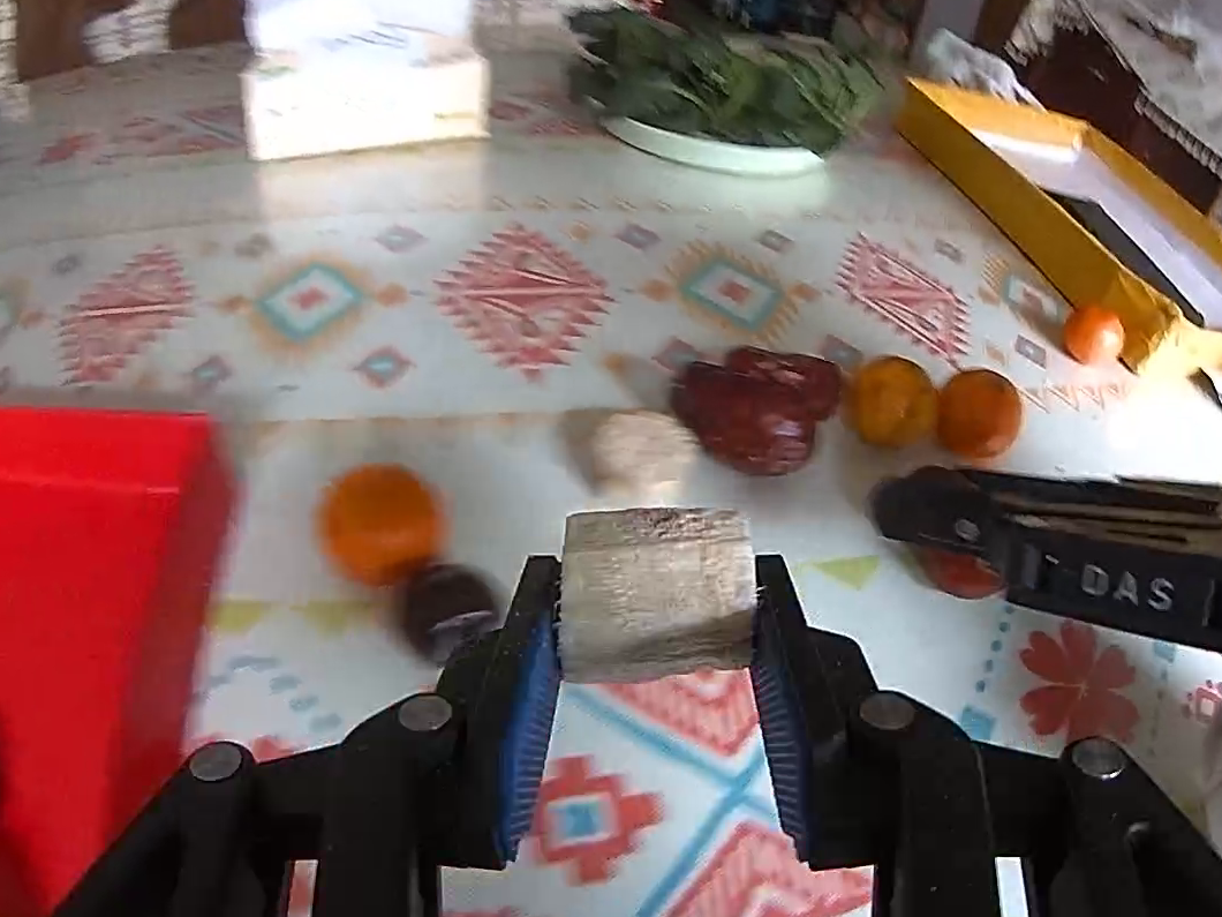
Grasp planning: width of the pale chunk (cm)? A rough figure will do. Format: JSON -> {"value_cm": 3}
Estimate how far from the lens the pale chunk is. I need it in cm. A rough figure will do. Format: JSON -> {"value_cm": 10}
